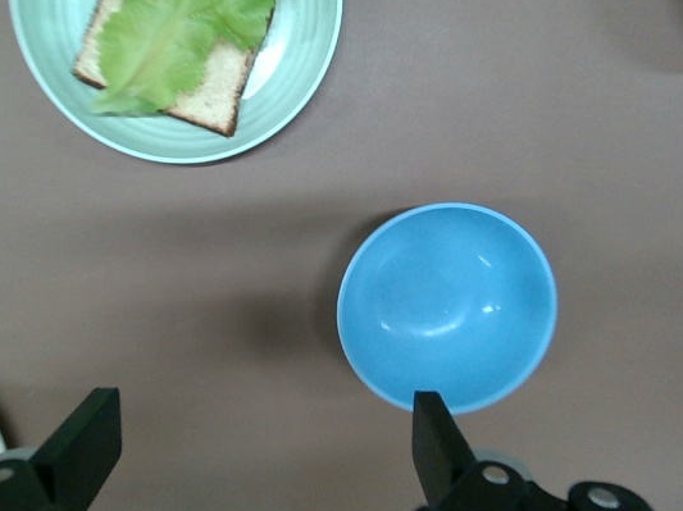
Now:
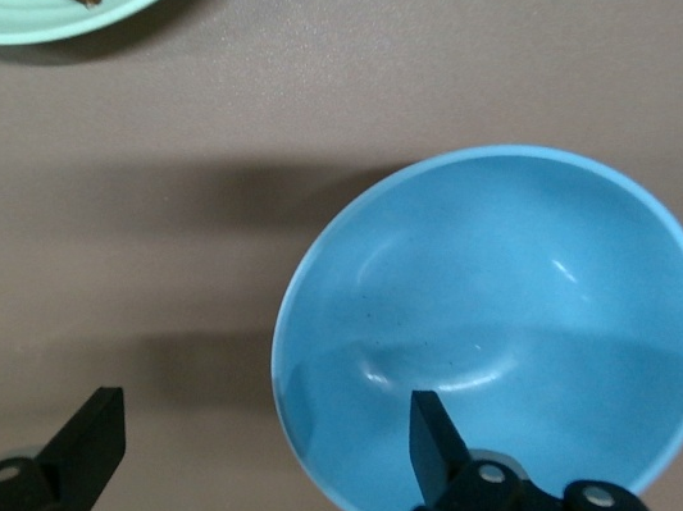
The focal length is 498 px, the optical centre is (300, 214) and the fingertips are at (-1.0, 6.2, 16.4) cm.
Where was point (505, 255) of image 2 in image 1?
[455, 257]
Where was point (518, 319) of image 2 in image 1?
[464, 293]
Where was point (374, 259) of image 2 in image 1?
[386, 262]
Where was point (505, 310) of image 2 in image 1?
[458, 289]
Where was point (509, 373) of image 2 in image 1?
[461, 325]
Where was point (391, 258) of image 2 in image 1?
[395, 261]
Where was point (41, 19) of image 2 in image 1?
[205, 146]
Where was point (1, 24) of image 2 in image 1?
[185, 151]
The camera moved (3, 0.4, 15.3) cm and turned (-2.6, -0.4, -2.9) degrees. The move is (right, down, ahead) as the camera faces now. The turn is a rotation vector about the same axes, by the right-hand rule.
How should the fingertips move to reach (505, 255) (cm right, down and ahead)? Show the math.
Match in image 1: (455, 257)
Lens distortion: small
Corrected for the turn = (455, 257) rotated by (2.6, 0.4, 2.9) degrees = (457, 242)
Parallax in x = 457 − 505 = -48 px
Pixels from centre = 457 − 300 = 157 px
Depth = (focal length × move right − pixels from centre × move ahead) / parallax = (498 × 3 − 157 × 15.3) / (-48) = (1494 − 2402.1) / (-48) = -908.1 / (-48) = 18.9 cm
Right of the camera = (x − centre x) × depth / focal length = (505 − 300) × 18.9 / 498 = 7.8 cm
Down from the camera = (y − centre y) × depth / focal length = (255 − 214) × 18.9 / 498 = 1.6 cm
Offset = (right, down, depth) − fingertips = (7.8, 1.6, 18.9) − (-1.0, 6.2, 16.4) = (8.8, -4.6, 2.5) cm
Is that point where the fingertips would close? no
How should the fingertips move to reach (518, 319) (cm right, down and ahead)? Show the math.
Match in image 1: (464, 293)
Lens distortion: small
Corrected for the turn = (464, 293) rotated by (2.6, 0.4, 2.9) degrees = (463, 278)
Parallax in x = 463 − 518 = -55 px
Pixels from centre = 463 − 300 = 163 px
Depth = (focal length × move right − pixels from centre × move ahead) / parallax = (498 × 3 − 163 × 15.3) / (-55) = (1494 − 2493.9) / (-55) = -999.9 / (-55) = 18.2 cm
Right of the camera = (x − centre x) × depth / focal length = (518 − 300) × 18.2 / 498 = 8.0 cm
Down from the camera = (y − centre y) × depth / focal length = (319 − 214) × 18.2 / 498 = 3.8 cm
Offset = (right, down, depth) − fingertips = (8.0, 3.8, 18.2) − (-1.0, 6.2, 16.4) = (9.0, -2.4, 1.8) cm
Is that point where the fingertips would close? no
